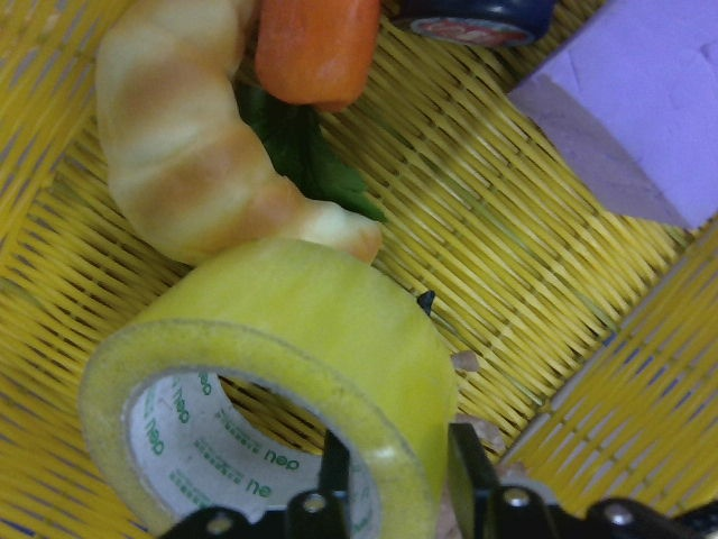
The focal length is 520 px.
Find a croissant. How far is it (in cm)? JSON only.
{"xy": [178, 157], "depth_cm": 15.5}
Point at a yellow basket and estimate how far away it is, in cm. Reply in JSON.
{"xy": [506, 247], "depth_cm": 20.6}
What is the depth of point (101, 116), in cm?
15.8
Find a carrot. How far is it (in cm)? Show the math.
Position in the image: (314, 45)
Edges: (255, 55), (373, 55)
Size in the image = 373 - 255 = 118 px
Real size ≈ 3.7 cm
Depth = focal length * real size / size in the image = 520 * 3.7 / 118 = 16.3 cm
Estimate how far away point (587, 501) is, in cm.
19.5
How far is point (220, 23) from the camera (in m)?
0.16
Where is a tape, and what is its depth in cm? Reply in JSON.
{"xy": [282, 327], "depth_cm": 12.6}
